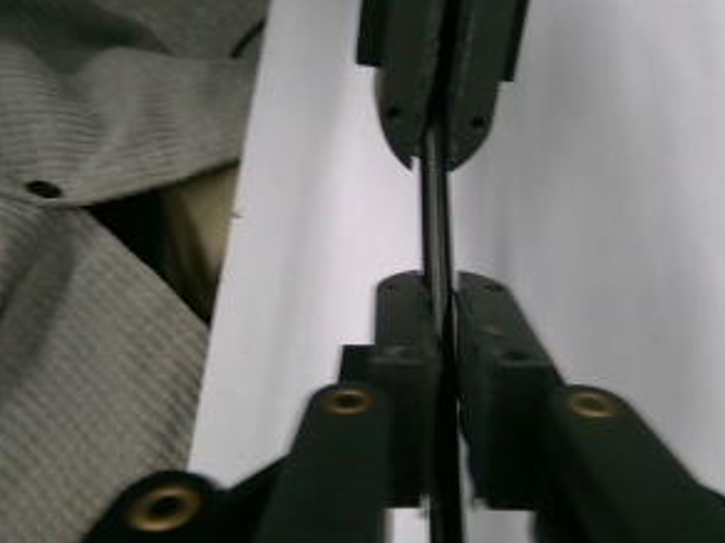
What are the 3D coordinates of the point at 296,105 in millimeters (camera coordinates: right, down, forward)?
(-27, -68, 222)

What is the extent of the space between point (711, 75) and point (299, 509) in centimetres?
26.3

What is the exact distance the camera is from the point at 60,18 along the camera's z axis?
339 mm

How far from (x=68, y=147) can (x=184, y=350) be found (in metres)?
0.13

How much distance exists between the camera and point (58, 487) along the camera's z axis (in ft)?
0.81

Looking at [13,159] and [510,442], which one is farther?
[13,159]

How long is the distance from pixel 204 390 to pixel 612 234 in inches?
6.25

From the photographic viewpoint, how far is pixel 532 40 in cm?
23.7

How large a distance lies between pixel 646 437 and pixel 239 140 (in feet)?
0.96

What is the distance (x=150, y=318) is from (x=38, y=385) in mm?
58

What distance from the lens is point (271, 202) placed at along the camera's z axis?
8.13 inches

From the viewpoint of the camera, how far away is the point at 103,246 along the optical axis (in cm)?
28.5

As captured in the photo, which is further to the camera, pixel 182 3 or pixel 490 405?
pixel 182 3

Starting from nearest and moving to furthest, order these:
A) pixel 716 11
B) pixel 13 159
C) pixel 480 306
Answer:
pixel 480 306 < pixel 716 11 < pixel 13 159

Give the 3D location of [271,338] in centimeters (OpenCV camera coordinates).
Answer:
(-3.1, 2.3, 18.7)

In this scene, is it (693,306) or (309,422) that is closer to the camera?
(309,422)

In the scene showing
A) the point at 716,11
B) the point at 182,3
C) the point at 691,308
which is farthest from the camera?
the point at 182,3

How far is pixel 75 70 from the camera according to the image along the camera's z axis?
0.34 meters

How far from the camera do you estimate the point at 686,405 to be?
0.18 meters

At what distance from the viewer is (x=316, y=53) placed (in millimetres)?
232

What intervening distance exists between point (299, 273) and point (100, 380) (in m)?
0.14

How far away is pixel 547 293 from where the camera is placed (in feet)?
0.64

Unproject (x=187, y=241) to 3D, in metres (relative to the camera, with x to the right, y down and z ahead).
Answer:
(-0.097, -0.017, 0.305)
